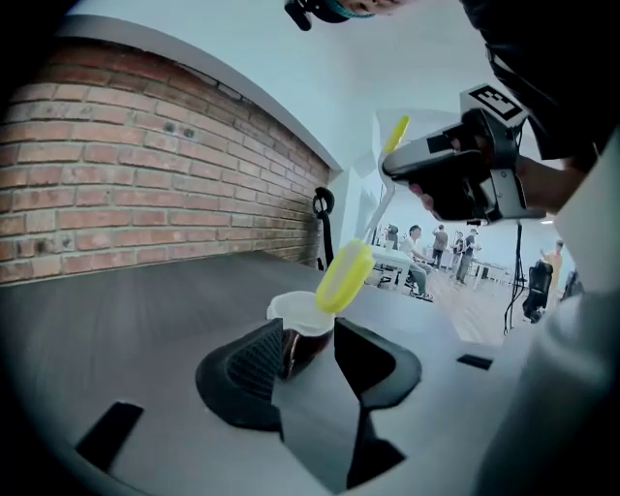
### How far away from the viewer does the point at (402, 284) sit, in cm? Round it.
The depth is 108 cm.

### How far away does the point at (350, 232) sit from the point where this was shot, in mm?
Depth: 1377 mm.

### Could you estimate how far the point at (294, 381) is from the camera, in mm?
About 134 mm from the camera.

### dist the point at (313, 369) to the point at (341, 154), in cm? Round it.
approx 127 cm

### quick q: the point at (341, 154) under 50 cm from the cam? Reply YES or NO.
NO.

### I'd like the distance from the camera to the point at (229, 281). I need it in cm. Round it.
Somewhere near 36 cm.

